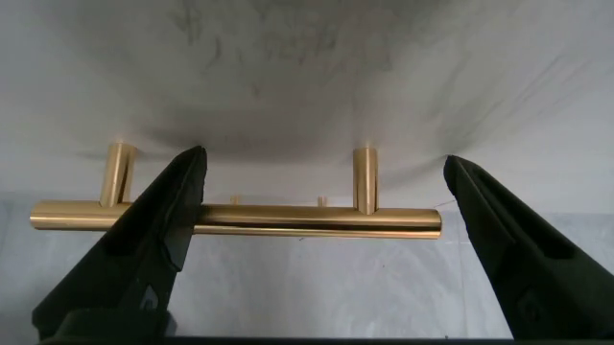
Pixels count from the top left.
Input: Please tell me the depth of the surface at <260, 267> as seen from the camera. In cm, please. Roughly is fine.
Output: About 48 centimeters
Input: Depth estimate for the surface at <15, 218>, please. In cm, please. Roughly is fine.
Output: About 51 centimeters
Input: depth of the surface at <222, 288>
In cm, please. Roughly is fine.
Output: About 49 centimeters
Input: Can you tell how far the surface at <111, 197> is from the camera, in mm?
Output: About 134 millimeters
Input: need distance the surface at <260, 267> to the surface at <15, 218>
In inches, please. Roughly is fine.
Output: About 16 inches
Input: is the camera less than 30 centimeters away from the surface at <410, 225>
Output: Yes
